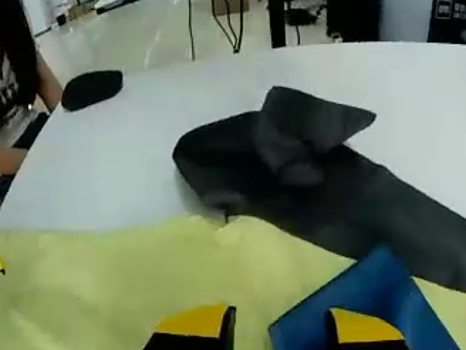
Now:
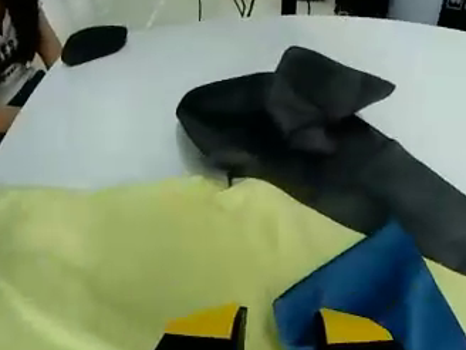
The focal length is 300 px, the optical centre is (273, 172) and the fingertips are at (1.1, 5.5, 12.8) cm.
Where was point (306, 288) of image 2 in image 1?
[300, 313]
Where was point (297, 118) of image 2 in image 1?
[283, 156]
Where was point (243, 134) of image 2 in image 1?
[235, 174]
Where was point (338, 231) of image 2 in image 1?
[329, 258]
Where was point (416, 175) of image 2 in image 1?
[405, 198]
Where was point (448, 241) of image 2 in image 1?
[438, 258]
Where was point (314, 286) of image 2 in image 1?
[308, 311]
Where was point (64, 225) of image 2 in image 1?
[77, 265]
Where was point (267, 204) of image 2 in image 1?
[261, 239]
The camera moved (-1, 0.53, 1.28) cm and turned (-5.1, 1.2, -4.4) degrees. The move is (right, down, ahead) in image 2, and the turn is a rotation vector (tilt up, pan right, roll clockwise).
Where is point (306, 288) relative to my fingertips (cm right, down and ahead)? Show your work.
Same point in image 1: (300, 313)
Lens distortion: large, but it mostly cancels out here
Without the rotation = (300, 313) rotated by (5.1, -1.2, 4.4) degrees = (283, 283)
Shift in x = 283 - 306 = -23 px
Pixels from centre = 283 - 273 = 10 px
Depth = (focal length × move right - pixels from centre × move ahead) / shift = (300 × (-1) - 10 × 1.28) / (-23) = (-300 - 12.8) / (-23) = -312.8 / (-23) = 13.6 cm
Right of the camera ≈ 1.6 cm
Down from the camera ≈ 5.6 cm
From the fingertips = (right, down, depth) - fingertips = (1.6, 5.6, 13.6) - (1.1, 5.5, 12.8) = (0.5, 0.1, 0.8) cm
Between the fingers? maybe
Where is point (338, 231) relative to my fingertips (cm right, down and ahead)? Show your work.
Same point in image 1: (329, 258)
Lens distortion: small
Without the rotation = (329, 258) rotated by (5.1, -1.2, 4.4) degrees = (316, 233)
Shift in x = 316 - 338 = -22 px
Pixels from centre = 316 - 273 = 43 px
Depth = (focal length × move right - pixels from centre × move ahead) / shift = (300 × (-1) - 43 × 1.28) / (-22) = (-300 - 55.04) / (-22) = -355.04 / (-22) = 16.1 cm
Right of the camera = (x - centre x) × depth / focal length = (338 - 273) × 16.1 / 300 = 3.5 cm
Down from the camera = (y - centre y) × depth / focal length = (231 - 172) × 16.1 / 300 = 3.2 cm
From the fingertips = (right, down, depth) - fingertips = (3.5, 3.2, 16.1) - (1.1, 5.5, 12.8) = (2.4, -2.3, 3.3) cm
Between the fingers? no
